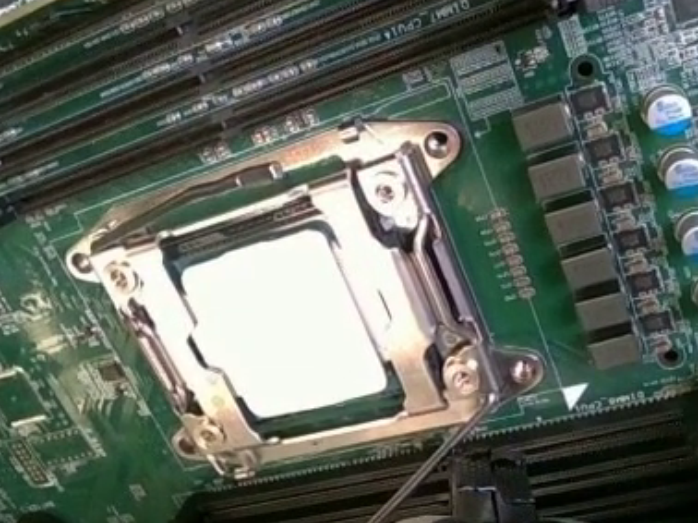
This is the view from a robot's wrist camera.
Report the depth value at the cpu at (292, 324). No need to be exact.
The cpu at (292, 324) has a depth from the camera of 7 in.
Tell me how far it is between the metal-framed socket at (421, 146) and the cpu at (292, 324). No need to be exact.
The distance of the metal-framed socket at (421, 146) from the cpu at (292, 324) is about 2 in.
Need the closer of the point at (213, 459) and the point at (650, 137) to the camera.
In the comparison between the point at (213, 459) and the point at (650, 137), the closer to the camera is the point at (650, 137).
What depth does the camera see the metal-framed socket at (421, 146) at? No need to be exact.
Seen from the camera, the metal-framed socket at (421, 146) lies at a depth of 6 in.
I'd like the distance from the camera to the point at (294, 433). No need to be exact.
The image puts the point at (294, 433) at a depth of 7 in.
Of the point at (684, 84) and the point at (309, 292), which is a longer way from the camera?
Between the point at (684, 84) and the point at (309, 292), the object deeper in the scene is the point at (309, 292).
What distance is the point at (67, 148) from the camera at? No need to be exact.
The z-distance from the camera to the point at (67, 148) is 7 in.
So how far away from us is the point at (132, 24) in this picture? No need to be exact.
The point at (132, 24) has a depth from the camera of 6 in.
